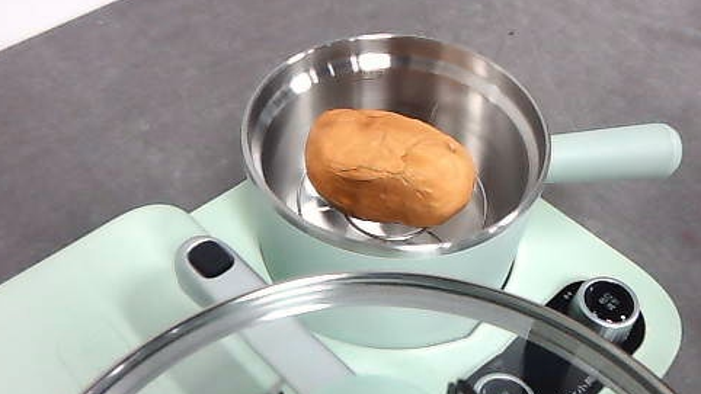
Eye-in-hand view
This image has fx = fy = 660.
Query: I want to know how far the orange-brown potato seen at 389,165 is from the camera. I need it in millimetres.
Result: 327 mm
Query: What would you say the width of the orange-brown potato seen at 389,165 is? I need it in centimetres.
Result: 5.6 cm
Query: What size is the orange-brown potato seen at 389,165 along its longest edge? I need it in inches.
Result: 3.5 in
